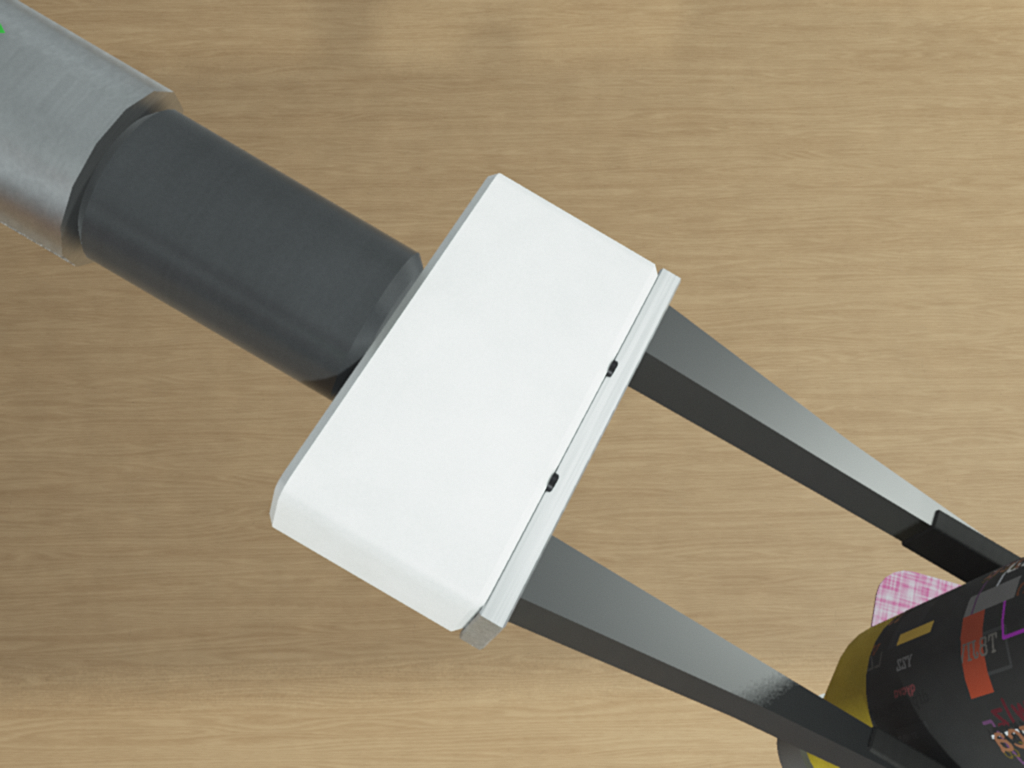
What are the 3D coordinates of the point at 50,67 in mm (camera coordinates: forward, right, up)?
(236, -100, 69)

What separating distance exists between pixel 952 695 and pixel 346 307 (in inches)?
6.12

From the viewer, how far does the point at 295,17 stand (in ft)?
5.98

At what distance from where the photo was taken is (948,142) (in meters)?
1.72

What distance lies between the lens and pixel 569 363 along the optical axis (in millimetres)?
250

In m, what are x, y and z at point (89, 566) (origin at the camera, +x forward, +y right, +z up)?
(1.417, -0.550, -0.238)

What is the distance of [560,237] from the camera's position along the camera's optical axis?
266 millimetres

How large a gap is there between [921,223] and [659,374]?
1.53m

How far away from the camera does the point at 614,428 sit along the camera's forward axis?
1508mm

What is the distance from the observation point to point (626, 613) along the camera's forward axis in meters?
0.23

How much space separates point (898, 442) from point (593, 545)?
452 mm

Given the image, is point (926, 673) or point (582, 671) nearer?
point (926, 673)

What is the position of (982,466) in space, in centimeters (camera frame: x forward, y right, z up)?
(148.9, 64.4, -11.3)

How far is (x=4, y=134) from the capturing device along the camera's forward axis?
0.763ft

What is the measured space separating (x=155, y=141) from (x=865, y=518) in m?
0.19

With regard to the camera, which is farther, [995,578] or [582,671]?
[582,671]

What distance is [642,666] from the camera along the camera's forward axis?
0.24m

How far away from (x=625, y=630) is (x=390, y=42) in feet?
5.59

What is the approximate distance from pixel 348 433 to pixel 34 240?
9.0 centimetres

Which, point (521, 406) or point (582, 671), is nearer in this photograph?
point (521, 406)

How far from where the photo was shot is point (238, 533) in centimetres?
143.8
